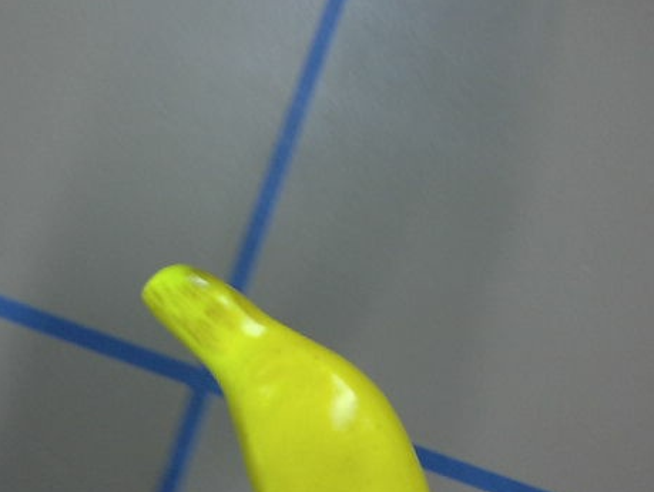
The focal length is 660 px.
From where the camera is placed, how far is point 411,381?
0.357 meters

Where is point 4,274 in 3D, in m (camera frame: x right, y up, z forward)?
(-0.176, -0.016, 0.351)

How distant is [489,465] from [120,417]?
19.5 cm

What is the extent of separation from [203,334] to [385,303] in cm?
21.6

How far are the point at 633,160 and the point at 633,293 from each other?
7.7cm

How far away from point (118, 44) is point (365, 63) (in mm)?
146

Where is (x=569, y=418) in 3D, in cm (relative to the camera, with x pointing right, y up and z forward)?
(12.8, -9.1, 36.0)

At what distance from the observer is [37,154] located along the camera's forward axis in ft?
1.190

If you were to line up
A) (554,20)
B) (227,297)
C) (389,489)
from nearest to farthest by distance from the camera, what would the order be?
1. (389,489)
2. (227,297)
3. (554,20)

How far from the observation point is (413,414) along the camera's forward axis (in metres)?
0.354

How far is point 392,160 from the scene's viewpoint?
0.377 m

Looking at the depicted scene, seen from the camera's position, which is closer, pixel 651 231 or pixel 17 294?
pixel 17 294

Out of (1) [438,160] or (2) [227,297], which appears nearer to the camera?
(2) [227,297]

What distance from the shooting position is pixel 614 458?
35.8 centimetres

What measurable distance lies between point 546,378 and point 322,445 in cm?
25.6

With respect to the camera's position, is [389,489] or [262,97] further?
[262,97]

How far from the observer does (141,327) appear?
351 millimetres

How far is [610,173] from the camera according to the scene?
385 millimetres

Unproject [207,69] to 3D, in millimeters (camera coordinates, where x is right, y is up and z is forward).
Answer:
(-70, 104, 379)

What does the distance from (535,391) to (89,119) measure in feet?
0.950

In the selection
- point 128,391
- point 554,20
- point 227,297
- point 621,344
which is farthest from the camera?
point 554,20

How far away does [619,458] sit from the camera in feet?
1.174

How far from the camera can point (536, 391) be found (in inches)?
14.20
